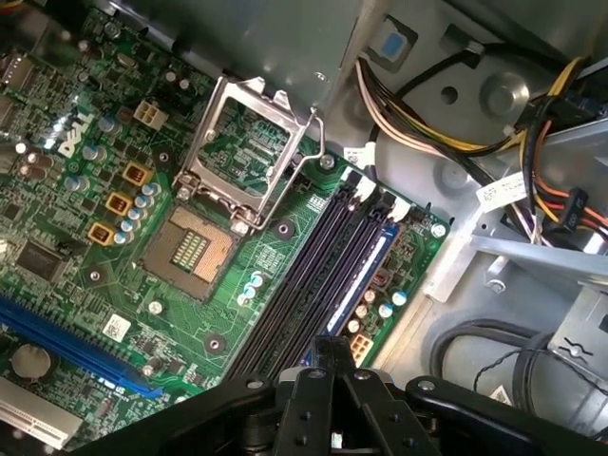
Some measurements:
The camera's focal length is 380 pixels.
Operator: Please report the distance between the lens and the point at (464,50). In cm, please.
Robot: 21.1 centimetres, roughly.
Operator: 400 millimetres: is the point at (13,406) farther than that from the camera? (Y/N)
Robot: N.
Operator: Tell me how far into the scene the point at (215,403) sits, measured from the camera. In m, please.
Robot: It's about 0.096 metres away.
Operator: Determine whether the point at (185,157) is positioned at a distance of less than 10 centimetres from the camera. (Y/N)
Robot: N.
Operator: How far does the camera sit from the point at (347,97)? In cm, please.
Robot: The depth is 21.4 centimetres.
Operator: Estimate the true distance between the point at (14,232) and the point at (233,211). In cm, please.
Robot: Somewhere around 12.0 centimetres.
